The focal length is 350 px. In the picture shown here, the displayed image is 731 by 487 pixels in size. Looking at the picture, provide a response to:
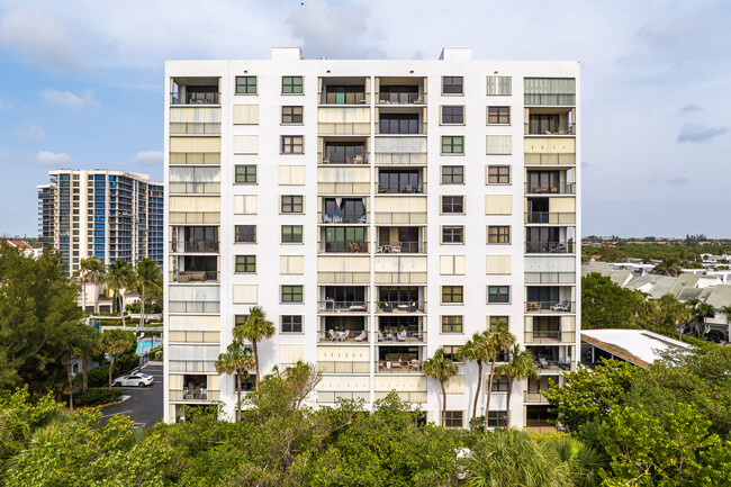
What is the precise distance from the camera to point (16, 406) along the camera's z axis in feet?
57.3

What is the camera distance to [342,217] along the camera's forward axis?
31.2 m

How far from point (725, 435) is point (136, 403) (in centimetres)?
4886

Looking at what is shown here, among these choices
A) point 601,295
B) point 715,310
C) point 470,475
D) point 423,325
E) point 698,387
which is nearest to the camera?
point 470,475

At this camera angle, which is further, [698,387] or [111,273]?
[111,273]

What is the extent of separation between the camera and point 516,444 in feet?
49.8

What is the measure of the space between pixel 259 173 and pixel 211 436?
19934mm

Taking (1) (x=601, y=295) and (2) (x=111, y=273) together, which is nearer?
(1) (x=601, y=295)

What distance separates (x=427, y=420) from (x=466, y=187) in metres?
20.2

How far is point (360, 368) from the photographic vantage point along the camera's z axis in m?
29.5

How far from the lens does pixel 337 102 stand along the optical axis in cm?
3117

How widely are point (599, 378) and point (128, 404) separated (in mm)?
45661

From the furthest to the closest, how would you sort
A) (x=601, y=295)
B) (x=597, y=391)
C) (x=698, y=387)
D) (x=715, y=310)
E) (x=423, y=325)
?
(x=715, y=310)
(x=601, y=295)
(x=423, y=325)
(x=597, y=391)
(x=698, y=387)

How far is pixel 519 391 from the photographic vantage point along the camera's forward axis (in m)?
29.9

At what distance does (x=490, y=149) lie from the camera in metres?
30.2

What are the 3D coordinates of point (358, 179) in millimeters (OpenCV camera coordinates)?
(-632, -5544, 29953)

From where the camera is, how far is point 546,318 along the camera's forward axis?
3116 cm

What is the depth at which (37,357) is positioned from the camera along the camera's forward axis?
3183cm

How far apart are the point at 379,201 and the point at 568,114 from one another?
1968 cm

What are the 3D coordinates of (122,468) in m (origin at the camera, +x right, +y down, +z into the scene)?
(-9.71, 8.97, 13.81)

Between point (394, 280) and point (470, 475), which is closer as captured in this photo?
point (470, 475)

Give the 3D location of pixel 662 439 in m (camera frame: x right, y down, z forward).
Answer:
(12.42, 8.17, 14.46)

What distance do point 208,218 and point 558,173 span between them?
31.9m
